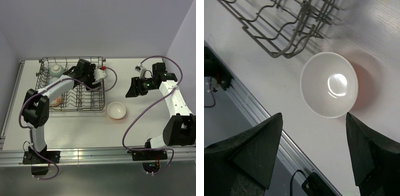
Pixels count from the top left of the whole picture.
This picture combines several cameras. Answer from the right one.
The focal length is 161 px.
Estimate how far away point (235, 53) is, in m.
0.518
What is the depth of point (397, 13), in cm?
25.2
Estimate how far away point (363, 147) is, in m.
0.085
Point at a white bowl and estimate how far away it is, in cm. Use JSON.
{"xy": [329, 84], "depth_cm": 34.2}
